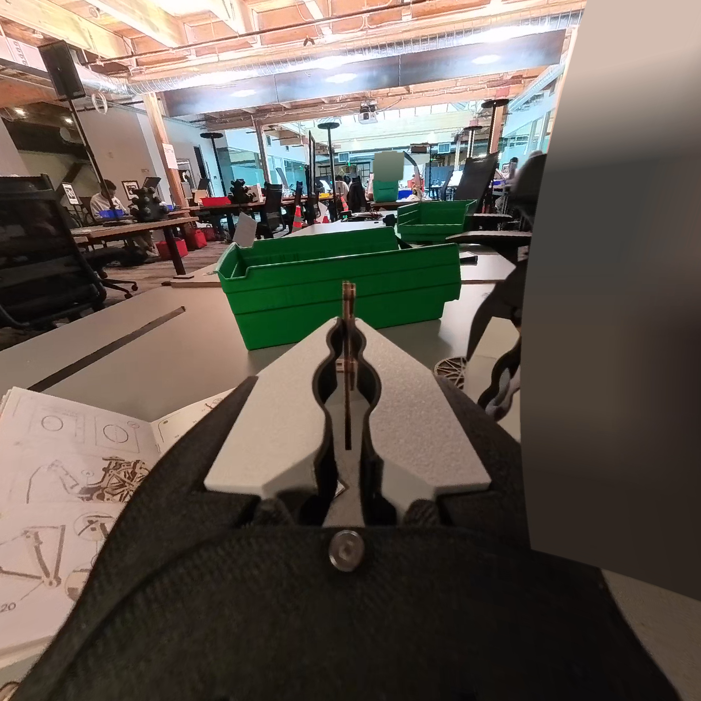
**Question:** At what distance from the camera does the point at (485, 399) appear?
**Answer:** 20.4 cm

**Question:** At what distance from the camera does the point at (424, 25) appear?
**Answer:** 412.7 cm

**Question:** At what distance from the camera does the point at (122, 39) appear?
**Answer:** 481.8 cm

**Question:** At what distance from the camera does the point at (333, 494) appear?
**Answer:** 18.3 cm

